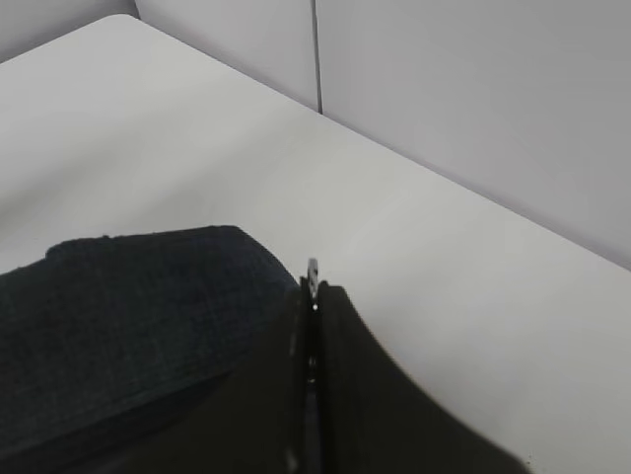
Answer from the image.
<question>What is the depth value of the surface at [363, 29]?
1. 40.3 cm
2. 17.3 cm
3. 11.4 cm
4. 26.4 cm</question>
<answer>1.</answer>
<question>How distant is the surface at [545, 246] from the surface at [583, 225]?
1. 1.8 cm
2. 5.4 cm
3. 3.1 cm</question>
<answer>3.</answer>
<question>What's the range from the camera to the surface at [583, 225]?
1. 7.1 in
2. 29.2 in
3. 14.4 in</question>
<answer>3.</answer>
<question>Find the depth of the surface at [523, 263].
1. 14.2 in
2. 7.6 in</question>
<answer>1.</answer>
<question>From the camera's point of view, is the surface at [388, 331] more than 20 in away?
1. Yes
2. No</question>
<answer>2.</answer>
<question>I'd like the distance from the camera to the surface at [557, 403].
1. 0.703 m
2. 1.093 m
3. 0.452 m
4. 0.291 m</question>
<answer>4.</answer>
